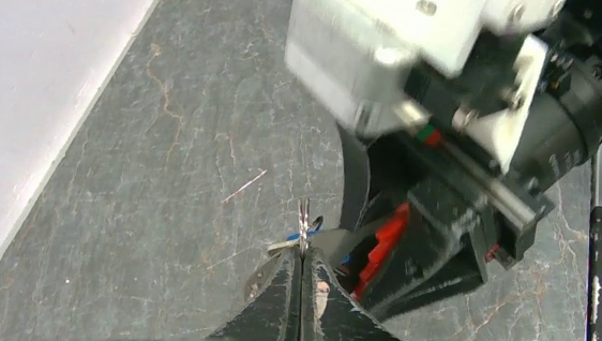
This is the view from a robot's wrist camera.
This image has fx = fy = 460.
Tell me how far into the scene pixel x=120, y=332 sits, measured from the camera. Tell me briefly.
From the lens, pixel x=120, y=332 is about 51.9 centimetres away.
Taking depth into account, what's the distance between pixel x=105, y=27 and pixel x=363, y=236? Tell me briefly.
Pixel x=105, y=27 and pixel x=363, y=236 sit about 74.2 centimetres from each other.
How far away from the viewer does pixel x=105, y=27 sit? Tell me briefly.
Pixel x=105, y=27 sits 79.5 centimetres from the camera.
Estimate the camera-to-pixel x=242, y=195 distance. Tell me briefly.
Pixel x=242, y=195 is at a depth of 58.3 centimetres.
